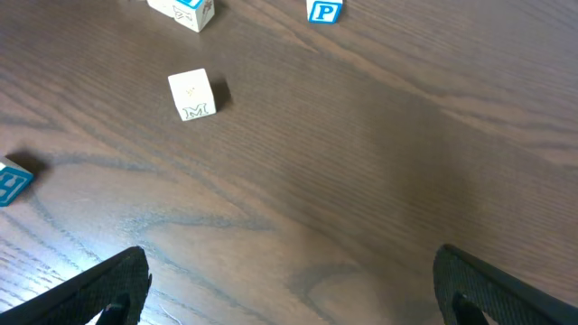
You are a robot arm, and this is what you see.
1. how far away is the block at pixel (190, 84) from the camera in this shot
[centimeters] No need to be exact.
About 24 cm from the camera.
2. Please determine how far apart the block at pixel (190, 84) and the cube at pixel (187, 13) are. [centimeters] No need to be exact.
About 8 cm.
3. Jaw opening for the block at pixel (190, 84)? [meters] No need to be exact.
About 0.03 m.
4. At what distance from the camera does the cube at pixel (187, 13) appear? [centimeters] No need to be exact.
Around 27 cm.
